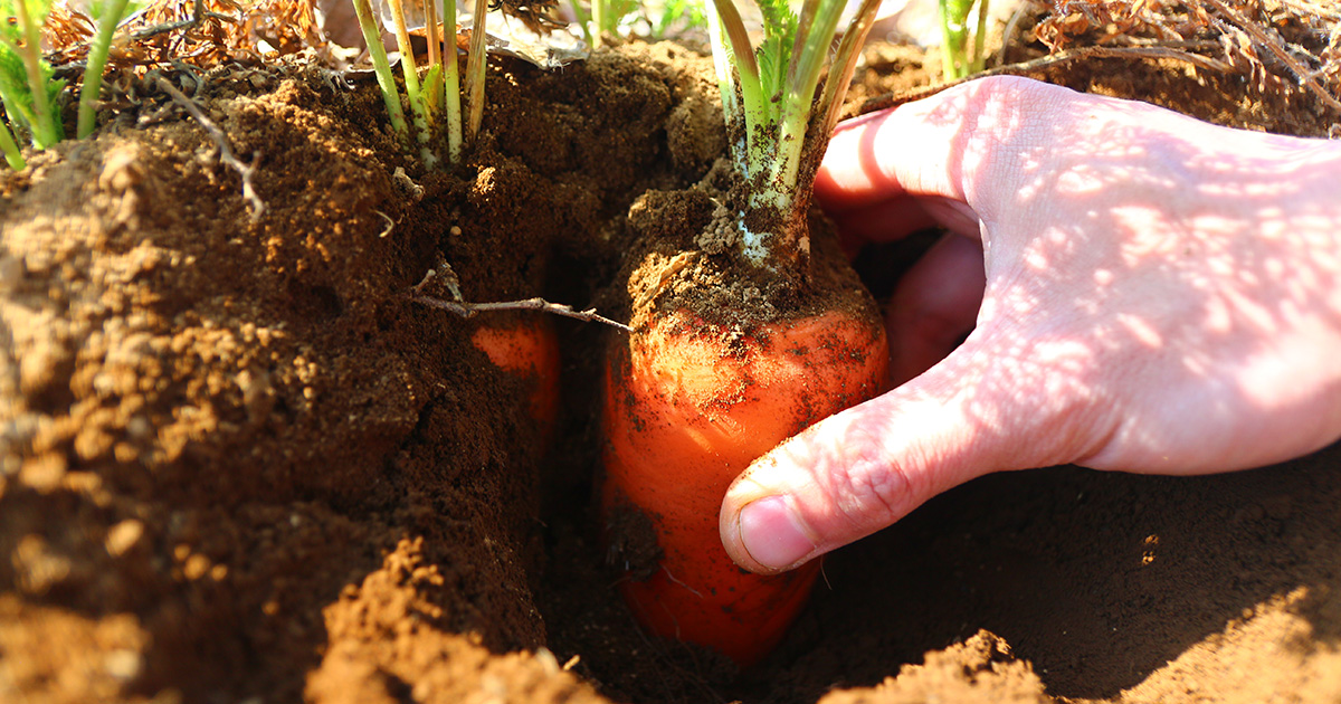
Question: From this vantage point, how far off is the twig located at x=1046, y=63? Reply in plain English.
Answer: The distance between the lens and the twig located at x=1046, y=63 is 0.176 metres.

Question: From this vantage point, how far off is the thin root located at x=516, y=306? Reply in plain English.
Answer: The distance between the lens and the thin root located at x=516, y=306 is 0.140 metres.

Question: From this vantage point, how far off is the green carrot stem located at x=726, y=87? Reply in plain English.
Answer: The distance between the lens and the green carrot stem located at x=726, y=87 is 0.160 metres.

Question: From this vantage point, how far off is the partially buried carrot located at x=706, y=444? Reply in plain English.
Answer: The distance between the lens and the partially buried carrot located at x=706, y=444 is 0.155 metres.

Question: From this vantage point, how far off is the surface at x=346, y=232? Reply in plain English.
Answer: The distance between the lens and the surface at x=346, y=232 is 0.130 metres.

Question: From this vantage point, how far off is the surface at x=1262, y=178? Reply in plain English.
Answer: The distance between the lens and the surface at x=1262, y=178 is 0.127 metres.

